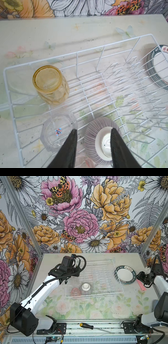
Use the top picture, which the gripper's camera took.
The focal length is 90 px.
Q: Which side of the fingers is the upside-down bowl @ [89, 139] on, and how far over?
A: That's 0.4 inches to the left.
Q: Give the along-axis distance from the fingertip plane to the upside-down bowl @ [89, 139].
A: About 3.7 inches along the axis.
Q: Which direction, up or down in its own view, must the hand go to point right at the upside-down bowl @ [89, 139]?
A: It's down.
